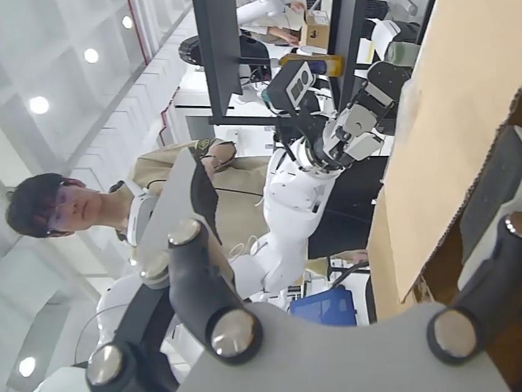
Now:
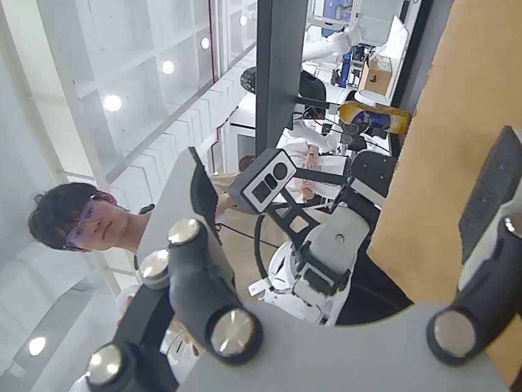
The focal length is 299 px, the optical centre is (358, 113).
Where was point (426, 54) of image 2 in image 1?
out of view
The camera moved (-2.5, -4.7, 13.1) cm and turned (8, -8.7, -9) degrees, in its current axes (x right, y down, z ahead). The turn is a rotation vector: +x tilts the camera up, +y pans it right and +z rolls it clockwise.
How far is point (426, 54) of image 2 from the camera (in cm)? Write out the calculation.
Same point in image 1: out of view, so can't triangulate
Depth ~ 67.9 cm
